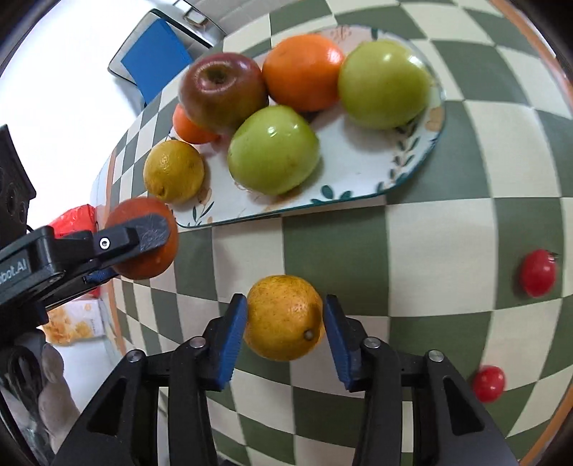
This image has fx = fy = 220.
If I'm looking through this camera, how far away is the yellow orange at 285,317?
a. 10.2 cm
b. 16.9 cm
a
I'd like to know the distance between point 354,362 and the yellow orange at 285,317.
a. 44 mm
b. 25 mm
a
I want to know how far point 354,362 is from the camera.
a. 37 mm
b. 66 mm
b
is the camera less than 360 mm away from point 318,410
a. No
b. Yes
b
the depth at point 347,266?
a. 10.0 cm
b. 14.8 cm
b
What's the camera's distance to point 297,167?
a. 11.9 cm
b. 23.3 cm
a
